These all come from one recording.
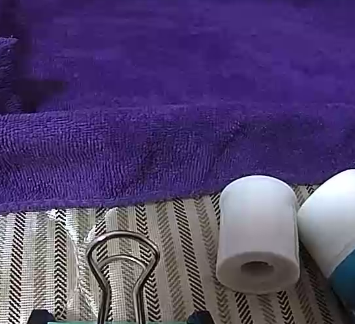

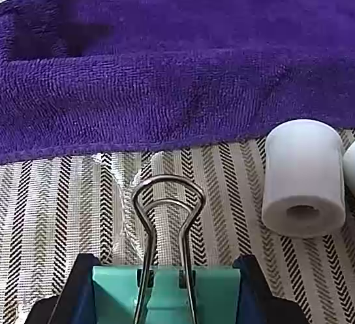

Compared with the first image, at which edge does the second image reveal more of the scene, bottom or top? bottom
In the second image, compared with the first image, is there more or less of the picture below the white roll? more
